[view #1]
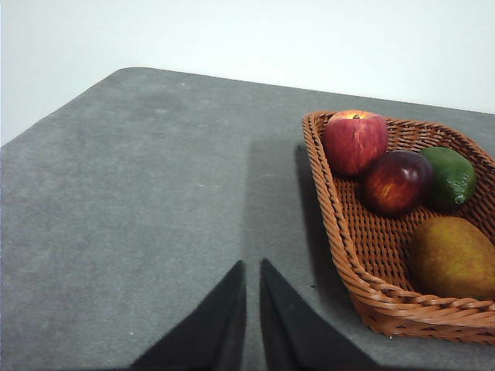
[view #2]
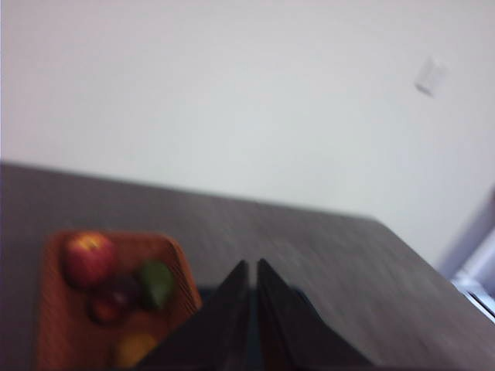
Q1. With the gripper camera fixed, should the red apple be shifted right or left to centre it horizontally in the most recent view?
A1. Right

